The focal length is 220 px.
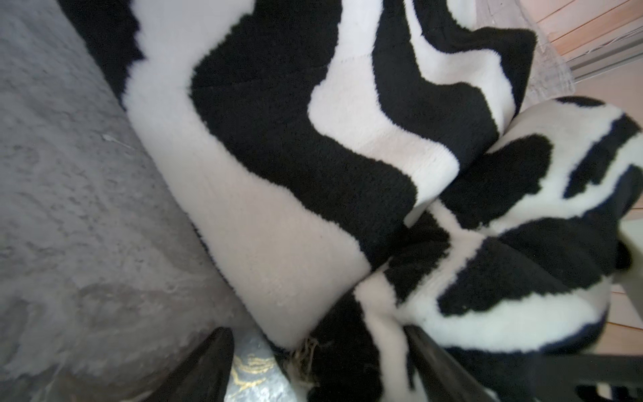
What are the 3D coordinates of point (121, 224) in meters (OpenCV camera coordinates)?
(-0.070, 0.007, 0.080)

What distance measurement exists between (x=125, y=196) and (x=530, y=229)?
0.551ft

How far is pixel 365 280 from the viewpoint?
0.320 ft

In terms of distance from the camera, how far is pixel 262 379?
0.333ft

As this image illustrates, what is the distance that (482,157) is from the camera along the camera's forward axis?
0.132 meters

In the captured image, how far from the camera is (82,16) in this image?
0.249ft

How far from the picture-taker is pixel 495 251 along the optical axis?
0.301 feet

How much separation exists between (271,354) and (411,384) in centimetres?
6.0

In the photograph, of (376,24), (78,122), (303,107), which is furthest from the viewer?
(376,24)

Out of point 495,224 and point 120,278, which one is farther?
point 495,224

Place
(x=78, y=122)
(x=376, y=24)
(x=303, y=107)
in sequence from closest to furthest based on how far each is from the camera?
(x=78, y=122), (x=303, y=107), (x=376, y=24)

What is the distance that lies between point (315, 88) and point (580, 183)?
131mm

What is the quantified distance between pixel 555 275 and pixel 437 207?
0.163ft

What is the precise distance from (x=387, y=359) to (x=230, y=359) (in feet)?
0.207

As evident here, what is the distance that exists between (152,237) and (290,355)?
0.071 meters

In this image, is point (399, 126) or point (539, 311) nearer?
point (539, 311)

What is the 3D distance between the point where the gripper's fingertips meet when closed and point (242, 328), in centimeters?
3.3

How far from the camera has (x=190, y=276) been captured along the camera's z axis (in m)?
0.090

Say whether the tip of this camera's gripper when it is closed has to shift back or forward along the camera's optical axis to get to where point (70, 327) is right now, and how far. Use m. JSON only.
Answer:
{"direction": "back", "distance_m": 0.023}

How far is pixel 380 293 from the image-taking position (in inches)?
3.62

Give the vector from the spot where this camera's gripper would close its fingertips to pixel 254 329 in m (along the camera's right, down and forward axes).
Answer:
(-0.029, 0.003, 0.006)

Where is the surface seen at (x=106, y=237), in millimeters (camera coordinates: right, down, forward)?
(-73, 11, 78)

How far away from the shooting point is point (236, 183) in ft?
0.304

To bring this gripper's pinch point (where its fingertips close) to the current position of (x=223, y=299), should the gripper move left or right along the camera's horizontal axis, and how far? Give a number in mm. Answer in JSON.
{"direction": "left", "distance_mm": 40}

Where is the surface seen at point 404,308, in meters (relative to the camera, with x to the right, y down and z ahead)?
(0.034, 0.038, 0.087)

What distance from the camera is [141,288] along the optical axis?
0.082 metres
